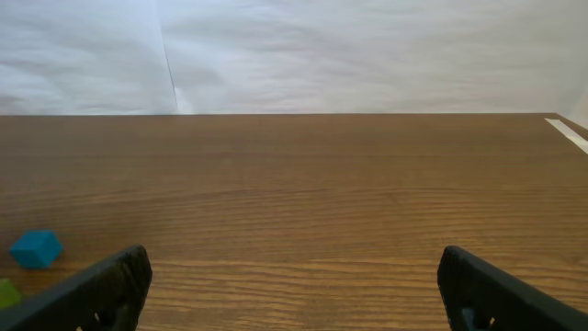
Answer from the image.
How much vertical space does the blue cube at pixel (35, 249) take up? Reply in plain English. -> I'd say 26 millimetres.
